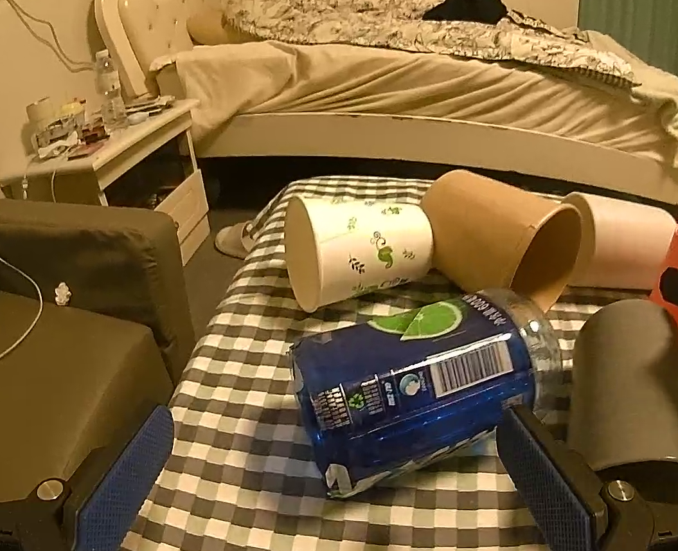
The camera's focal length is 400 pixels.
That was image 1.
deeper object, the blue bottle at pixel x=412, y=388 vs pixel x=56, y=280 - pixel x=56, y=280
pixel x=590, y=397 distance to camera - 141 mm
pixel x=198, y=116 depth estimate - 1093 mm
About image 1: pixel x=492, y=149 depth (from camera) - 1039 mm
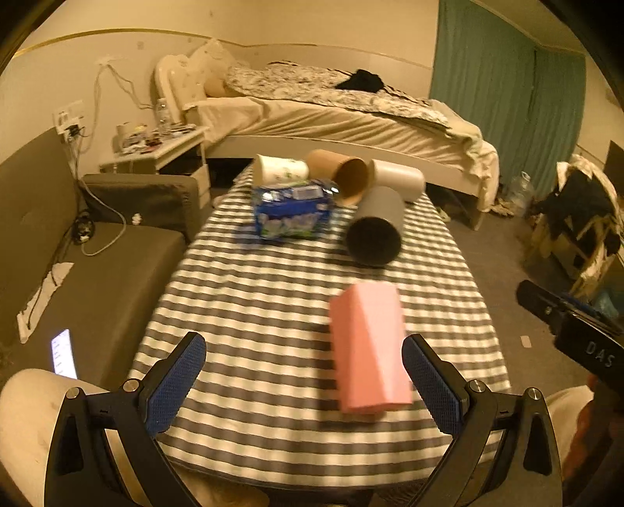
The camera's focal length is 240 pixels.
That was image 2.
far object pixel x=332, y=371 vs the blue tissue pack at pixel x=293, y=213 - the blue tissue pack at pixel x=293, y=213
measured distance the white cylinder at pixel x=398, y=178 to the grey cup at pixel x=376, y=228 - 181 mm
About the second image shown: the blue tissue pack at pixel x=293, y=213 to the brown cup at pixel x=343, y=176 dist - 179 mm
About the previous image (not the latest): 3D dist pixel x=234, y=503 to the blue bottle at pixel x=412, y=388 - 100 mm
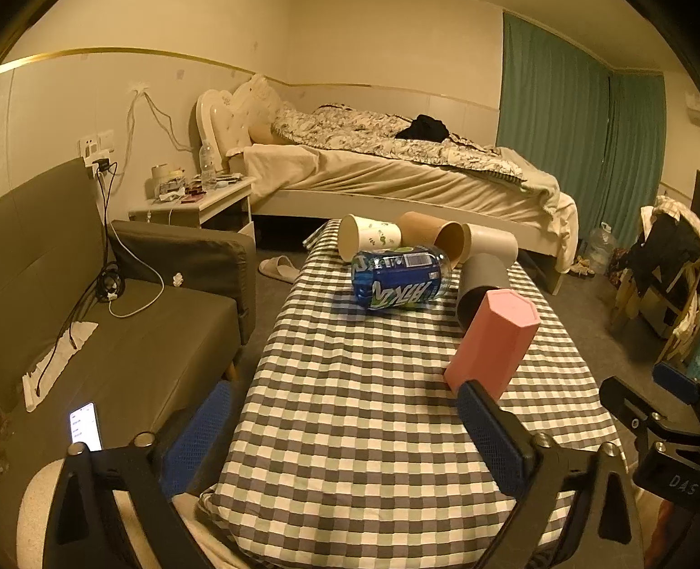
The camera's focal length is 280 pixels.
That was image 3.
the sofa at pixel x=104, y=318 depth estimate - 531 mm
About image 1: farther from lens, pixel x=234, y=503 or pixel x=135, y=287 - pixel x=135, y=287
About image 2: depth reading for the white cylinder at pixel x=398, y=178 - 376 mm
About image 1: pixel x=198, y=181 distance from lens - 1162 mm
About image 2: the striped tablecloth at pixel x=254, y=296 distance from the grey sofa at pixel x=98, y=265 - 611 mm
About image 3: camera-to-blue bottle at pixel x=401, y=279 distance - 298 mm
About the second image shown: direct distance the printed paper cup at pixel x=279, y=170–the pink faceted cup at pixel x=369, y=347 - 301 mm
